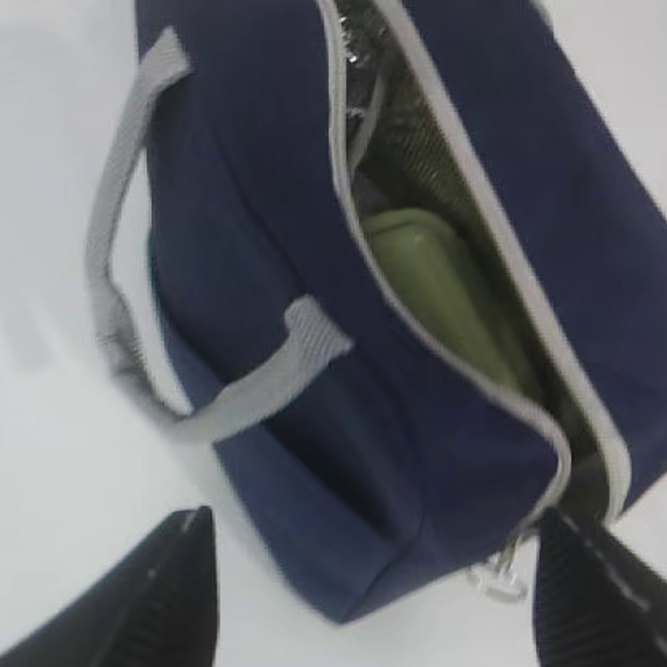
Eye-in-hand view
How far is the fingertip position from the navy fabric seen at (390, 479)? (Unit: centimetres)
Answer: About 12.8 centimetres.
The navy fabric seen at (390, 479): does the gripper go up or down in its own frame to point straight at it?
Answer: Down.
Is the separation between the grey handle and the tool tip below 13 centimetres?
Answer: yes
